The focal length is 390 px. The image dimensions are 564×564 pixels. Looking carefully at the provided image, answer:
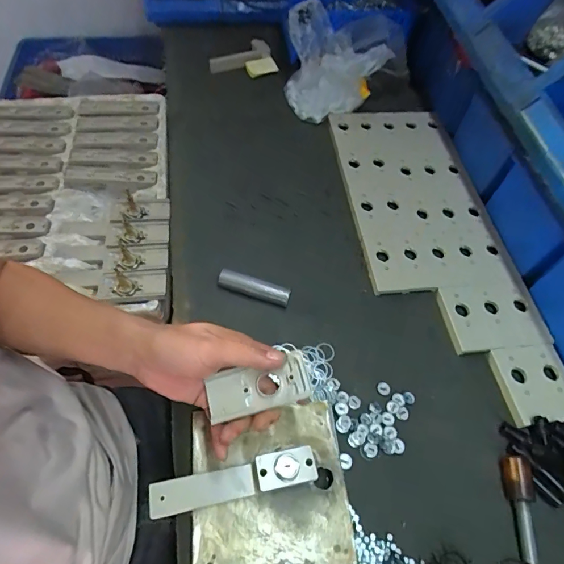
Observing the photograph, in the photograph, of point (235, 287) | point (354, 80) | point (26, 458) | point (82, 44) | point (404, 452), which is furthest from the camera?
point (82, 44)

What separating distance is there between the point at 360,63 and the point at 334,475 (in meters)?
0.57

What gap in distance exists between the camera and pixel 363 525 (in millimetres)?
388

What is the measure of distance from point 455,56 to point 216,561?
77.7 cm

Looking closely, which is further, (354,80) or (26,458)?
(354,80)

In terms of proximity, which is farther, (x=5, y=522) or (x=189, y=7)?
(x=189, y=7)

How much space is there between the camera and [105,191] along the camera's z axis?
71.5 cm

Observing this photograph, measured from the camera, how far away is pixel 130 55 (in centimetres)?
123.7

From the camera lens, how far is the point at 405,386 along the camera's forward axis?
0.47 meters

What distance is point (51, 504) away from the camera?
363 millimetres

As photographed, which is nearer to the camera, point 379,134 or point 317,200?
point 317,200

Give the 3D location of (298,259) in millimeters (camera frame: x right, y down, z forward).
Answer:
(24, -33, 575)

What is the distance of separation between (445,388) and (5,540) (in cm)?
45.1

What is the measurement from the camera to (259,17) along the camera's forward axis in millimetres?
826

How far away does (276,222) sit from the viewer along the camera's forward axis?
59.6 cm

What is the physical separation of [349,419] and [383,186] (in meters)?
0.37

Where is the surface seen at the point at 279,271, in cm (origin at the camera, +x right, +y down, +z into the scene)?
(-0.4, -1.5, 56.6)

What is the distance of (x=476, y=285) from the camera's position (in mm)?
539

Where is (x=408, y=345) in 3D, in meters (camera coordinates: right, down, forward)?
(0.161, 0.081, 0.500)

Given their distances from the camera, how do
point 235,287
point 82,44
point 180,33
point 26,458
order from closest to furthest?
1. point 26,458
2. point 235,287
3. point 180,33
4. point 82,44

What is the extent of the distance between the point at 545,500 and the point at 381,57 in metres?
0.61

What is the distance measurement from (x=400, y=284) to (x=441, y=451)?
21.1cm

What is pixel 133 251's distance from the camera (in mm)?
601
